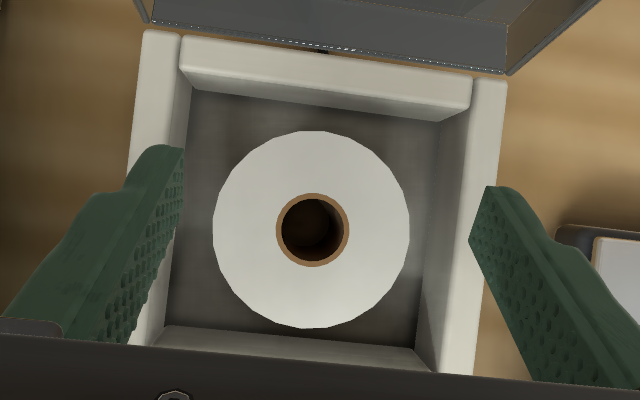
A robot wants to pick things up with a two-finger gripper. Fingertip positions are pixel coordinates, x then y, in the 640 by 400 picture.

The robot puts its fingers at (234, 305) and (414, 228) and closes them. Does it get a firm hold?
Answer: Yes

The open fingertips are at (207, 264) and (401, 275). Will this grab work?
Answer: Yes

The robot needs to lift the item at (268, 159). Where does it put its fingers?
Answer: [[226, 159], [410, 226]]

